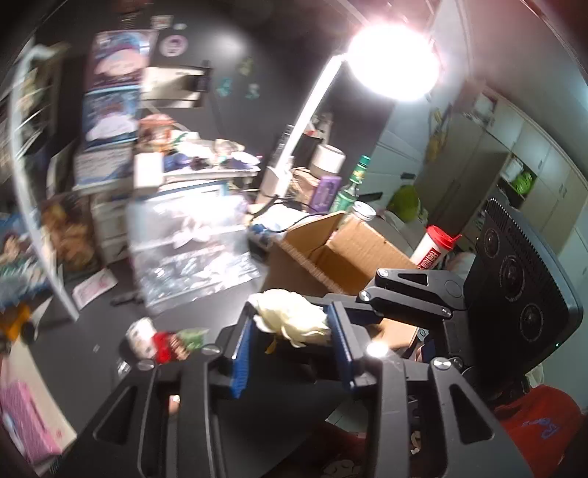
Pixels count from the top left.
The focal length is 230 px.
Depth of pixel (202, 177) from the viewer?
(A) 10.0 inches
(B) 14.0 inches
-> B
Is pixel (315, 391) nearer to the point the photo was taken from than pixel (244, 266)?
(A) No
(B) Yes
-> B
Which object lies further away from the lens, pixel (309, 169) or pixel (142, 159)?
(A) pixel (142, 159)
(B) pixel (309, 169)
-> B
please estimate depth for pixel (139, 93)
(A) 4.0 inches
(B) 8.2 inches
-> B
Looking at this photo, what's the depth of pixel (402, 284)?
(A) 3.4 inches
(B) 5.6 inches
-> B
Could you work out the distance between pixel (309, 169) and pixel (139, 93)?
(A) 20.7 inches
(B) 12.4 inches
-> A
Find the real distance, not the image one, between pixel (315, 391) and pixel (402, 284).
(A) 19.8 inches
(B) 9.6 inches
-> B
